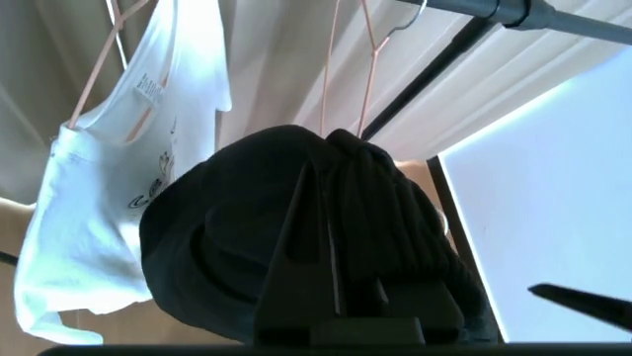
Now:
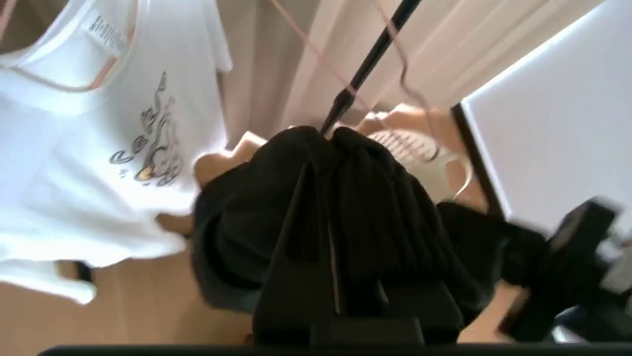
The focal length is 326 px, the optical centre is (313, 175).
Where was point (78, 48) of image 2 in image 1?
[126, 104]
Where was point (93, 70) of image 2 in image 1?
[135, 122]
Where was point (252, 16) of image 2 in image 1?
[257, 65]
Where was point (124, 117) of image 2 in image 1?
[148, 162]
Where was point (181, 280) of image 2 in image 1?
[158, 319]
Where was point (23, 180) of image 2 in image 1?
[72, 231]
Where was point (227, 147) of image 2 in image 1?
hidden
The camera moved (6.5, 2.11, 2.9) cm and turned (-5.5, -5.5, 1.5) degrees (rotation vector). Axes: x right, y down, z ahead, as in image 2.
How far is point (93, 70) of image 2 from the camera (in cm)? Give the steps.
Same point in image 1: (135, 122)
Lens distortion: small
Without the rotation = (135, 122) rotated by (5.5, 5.5, -1.5) degrees = (169, 97)
Shift in x = 169 - 93 = 76 px
Pixels from centre = 169 - 313 = -144 px
Depth = (focal length * move right - pixels from centre * move ahead) / shift = (326 * 6.5 - (-144) * 2.9) / 76 = (2119 - (-417.6)) / 76 = 2536.6 / 76 = 33.4 cm
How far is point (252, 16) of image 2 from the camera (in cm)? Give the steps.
Same point in image 1: (257, 65)
Lens distortion: small
Without the rotation = (257, 65) rotated by (5.5, 5.5, -1.5) degrees = (284, 32)
Shift in x = 284 - 252 = 32 px
Pixels from centre = 284 - 313 = -29 px
Depth = (focal length * move right - pixels from centre * move ahead) / shift = (326 * 6.5 - (-29) * 2.9) / 32 = (2119 - (-84.1)) / 32 = 2203.1 / 32 = 68.8 cm
